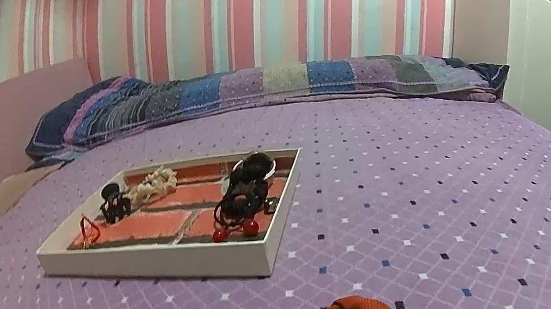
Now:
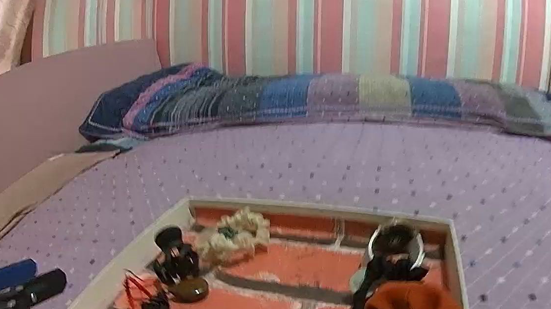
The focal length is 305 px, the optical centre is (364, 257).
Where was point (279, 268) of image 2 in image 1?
[182, 198]
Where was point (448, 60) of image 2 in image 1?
[351, 41]
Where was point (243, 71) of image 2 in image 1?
[167, 77]
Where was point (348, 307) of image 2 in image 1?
[221, 207]
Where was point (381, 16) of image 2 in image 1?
[288, 11]
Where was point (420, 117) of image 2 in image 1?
[317, 94]
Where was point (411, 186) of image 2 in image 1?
[288, 140]
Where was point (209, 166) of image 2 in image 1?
[139, 156]
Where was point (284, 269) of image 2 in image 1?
[185, 198]
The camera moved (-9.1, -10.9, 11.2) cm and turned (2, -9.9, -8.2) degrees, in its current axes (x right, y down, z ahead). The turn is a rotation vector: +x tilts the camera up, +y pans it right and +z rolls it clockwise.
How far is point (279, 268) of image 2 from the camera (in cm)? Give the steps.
Same point in image 1: (182, 198)
Lens distortion: too large to triangulate
Estimated depth ≈ 28.8 cm
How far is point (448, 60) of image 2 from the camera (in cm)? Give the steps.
Same point in image 1: (351, 41)
Lens distortion: too large to triangulate
Estimated depth ≈ 126.0 cm
